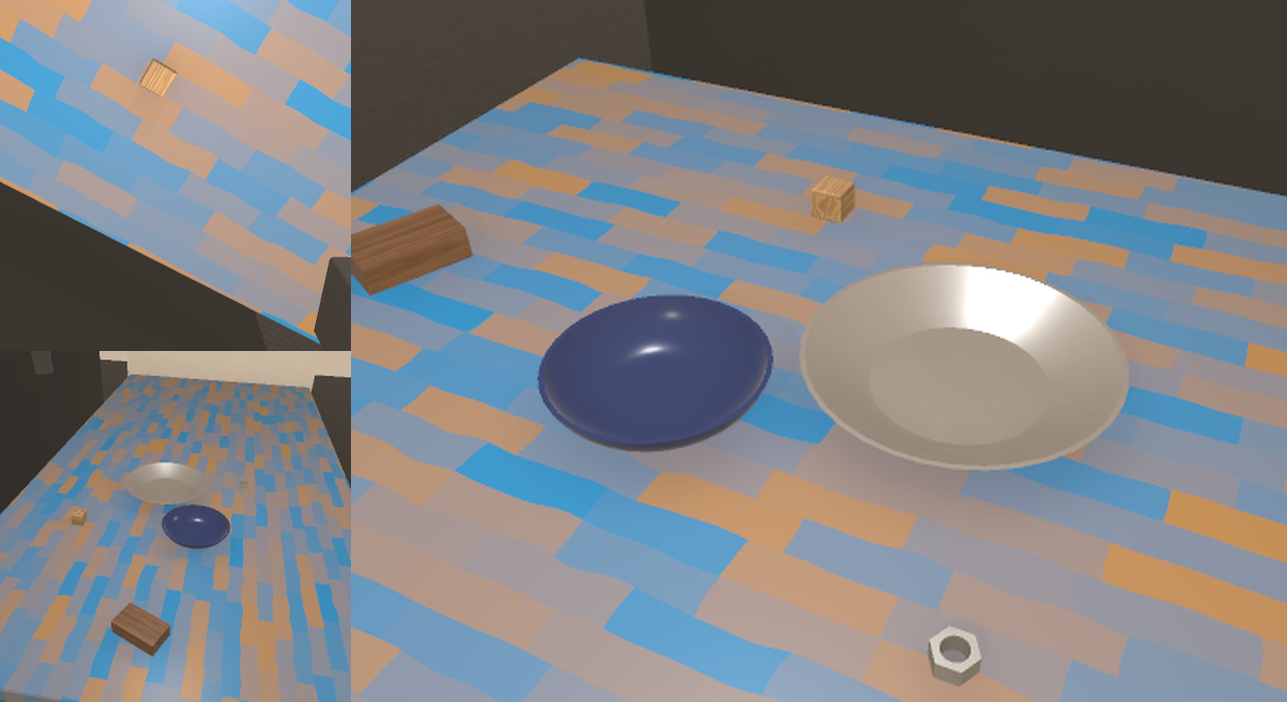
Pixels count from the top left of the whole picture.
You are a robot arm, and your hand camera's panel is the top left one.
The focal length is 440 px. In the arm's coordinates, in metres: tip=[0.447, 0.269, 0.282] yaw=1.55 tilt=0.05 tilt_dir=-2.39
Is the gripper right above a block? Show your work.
Block: at (158, 78)
Going straight down, the gripper lands at: (152, 95)
Gap right in the picture ≈ 0.005 m
Gap up in the picture ≈ 0.018 m
Picture right, in the arm's axes = (cos(yaw), sin(yaw)) = (cos(1.55), sin(1.55)) = (0.021, 1.000)
Picture up, in the arm's axes = (-sin(yaw), cos(yaw)) = (-1.000, 0.021)
Move = gap right × picture right + gap up × picture up = 0.005 × (0.021, 1.000) + 0.018 × (-1.000, 0.021) = (-0.018, 0.005) m
New position = tip + move = (0.447, 0.269) + (-0.018, 0.005) = (0.429, 0.274) m
Distance to move = √((-0.018)² + 0.005²) = 0.019 m
Lined up (within 0.02 m)? 0.019 < 0.02, so yes
